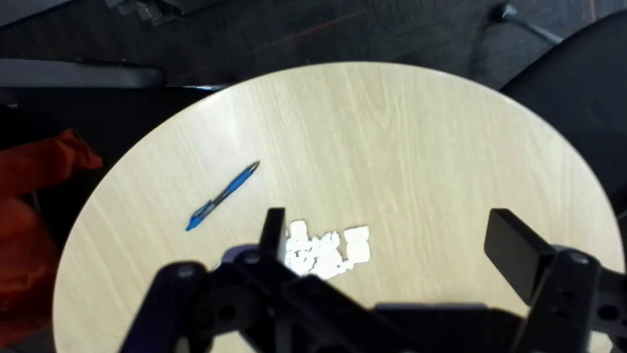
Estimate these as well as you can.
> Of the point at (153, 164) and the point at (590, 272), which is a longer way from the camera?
The point at (153, 164)
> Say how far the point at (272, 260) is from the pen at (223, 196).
Around 0.433 m
